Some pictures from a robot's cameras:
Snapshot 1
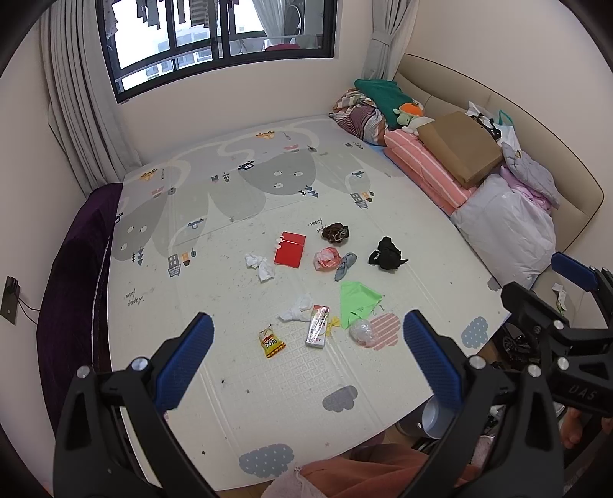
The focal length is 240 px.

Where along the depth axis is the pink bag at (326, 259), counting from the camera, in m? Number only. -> 0.786
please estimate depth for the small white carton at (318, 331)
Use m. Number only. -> 0.675
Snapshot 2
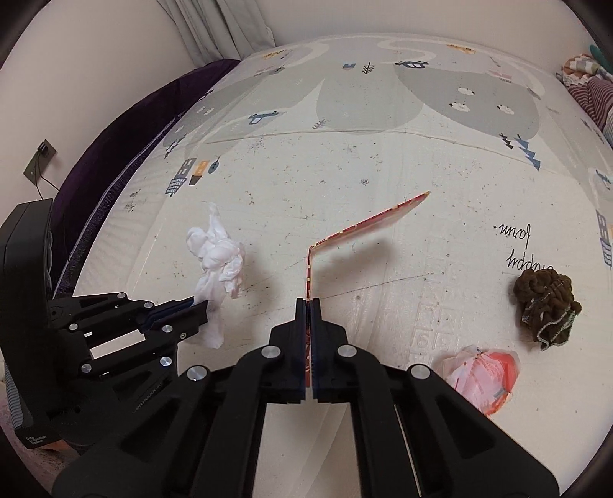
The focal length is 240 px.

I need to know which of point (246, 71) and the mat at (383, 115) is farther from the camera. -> point (246, 71)
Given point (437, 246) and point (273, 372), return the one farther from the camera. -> point (437, 246)
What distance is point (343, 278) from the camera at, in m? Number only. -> 0.250
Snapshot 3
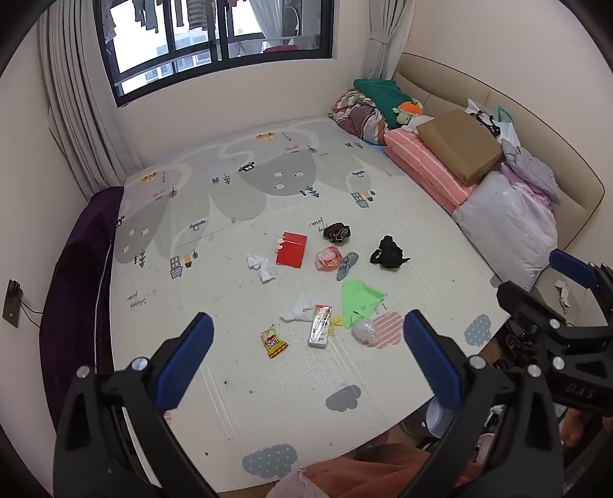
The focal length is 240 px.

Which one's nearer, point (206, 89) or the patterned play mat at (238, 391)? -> patterned play mat at (238, 391)
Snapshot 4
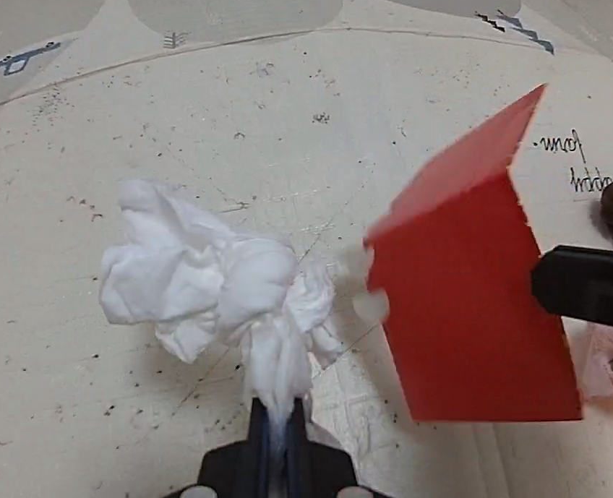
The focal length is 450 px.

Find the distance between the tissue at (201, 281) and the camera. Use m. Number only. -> 0.123
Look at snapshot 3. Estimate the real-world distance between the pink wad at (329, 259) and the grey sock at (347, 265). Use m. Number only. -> 0.073
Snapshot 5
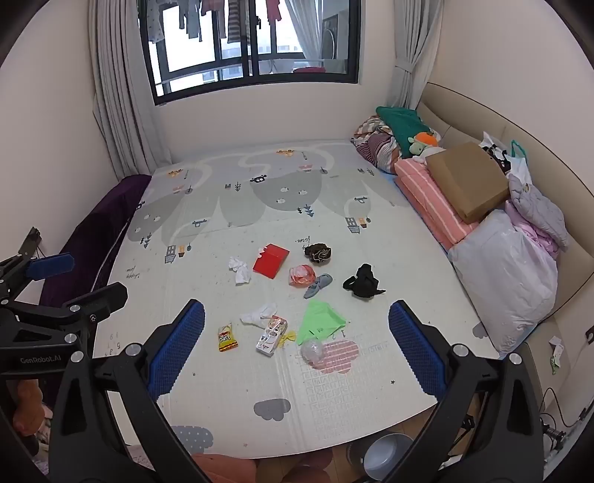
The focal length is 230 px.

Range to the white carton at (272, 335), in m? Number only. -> 0.648
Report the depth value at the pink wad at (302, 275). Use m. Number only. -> 0.784
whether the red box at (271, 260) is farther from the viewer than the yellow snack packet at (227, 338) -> Yes.
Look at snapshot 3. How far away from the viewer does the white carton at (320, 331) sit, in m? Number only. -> 0.674
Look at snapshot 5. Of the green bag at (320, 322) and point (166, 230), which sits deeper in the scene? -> point (166, 230)
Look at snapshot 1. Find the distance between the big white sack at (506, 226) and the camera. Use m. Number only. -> 0.699
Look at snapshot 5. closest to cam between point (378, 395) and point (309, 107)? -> point (378, 395)
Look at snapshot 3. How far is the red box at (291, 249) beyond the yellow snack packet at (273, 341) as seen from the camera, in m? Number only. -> 0.155
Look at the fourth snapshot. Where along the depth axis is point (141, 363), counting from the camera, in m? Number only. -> 0.219
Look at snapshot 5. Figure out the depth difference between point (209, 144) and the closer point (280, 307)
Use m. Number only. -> 0.791
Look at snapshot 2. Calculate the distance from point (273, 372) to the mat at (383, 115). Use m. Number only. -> 0.417
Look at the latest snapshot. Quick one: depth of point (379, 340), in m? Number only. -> 0.657
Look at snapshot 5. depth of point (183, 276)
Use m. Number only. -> 0.828
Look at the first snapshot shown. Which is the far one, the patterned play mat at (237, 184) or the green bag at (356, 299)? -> patterned play mat
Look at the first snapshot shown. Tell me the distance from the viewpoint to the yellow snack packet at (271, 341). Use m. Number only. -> 0.662
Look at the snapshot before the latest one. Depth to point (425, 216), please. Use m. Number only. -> 0.154
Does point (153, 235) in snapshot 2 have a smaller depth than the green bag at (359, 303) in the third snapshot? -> Yes.
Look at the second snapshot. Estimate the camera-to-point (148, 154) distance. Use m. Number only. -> 0.676
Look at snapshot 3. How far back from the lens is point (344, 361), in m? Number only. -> 0.630
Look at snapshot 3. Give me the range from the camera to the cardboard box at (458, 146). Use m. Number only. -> 0.867
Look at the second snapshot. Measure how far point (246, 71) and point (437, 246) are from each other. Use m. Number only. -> 0.962
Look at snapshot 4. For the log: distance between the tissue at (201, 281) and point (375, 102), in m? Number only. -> 0.245
